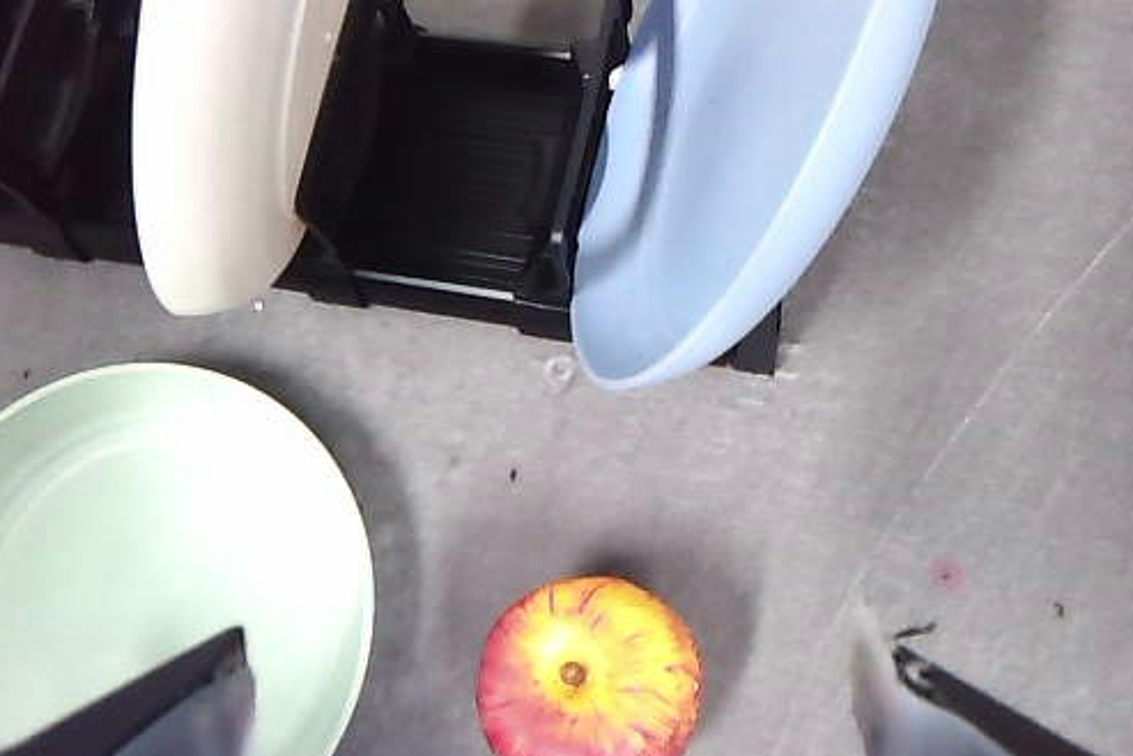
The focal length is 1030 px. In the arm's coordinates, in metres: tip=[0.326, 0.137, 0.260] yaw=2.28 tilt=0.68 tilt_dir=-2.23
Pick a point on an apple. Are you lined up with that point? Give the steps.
Apple: at (591, 665)
Spot straight below the gripper: (654, 720)
Gap right in the picture ~ -0.019 m
Gap up in the picture ~ 0.016 m
Picture right, in the arm's axes = (cos(yaw), sin(yaw)) = (cos(2.28), sin(2.28)) = (-0.651, 0.759)
Picture up, in the arm's axes = (-sin(yaw), cos(yaw)) = (-0.759, -0.651)
Move = gap right * picture right + gap up * picture up = -0.019 * (-0.651, 0.759) + 0.016 * (-0.759, -0.651) = (0.000, -0.025) m
Goal = tip + move = (0.326, 0.137) + (0.000, -0.025) = (0.326, 0.112) m
Distance to move = sqrt(0.000**2 + (-0.025)**2) = 0.025 m
Lined up (within 0.02 m)? 0.025 >= 0.02, so no
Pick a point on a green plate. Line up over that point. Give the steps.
Green plate: at (145, 506)
Spot straight below the gripper: (654, 720)
Gap right in the picture ~ -0.205 m
Gap up in the picture ~ 0.085 m
Picture right, in the arm's axes = (cos(yaw), sin(yaw)) = (cos(2.28), sin(2.28)) = (-0.651, 0.759)
Picture up, in the arm's axes = (-sin(yaw), cos(yaw)) = (-0.759, -0.651)
Move = gap right * picture right + gap up * picture up = -0.205 * (-0.651, 0.759) + 0.085 * (-0.759, -0.651) = (0.069, -0.211) m
Goal = tip + move = (0.326, 0.137) + (0.069, -0.211) = (0.395, -0.074) m
Distance to move = sqrt(0.069**2 + (-0.211)**2) = 0.222 m
Already lined up (within 0.02 m)? 0.222 >= 0.02, so no
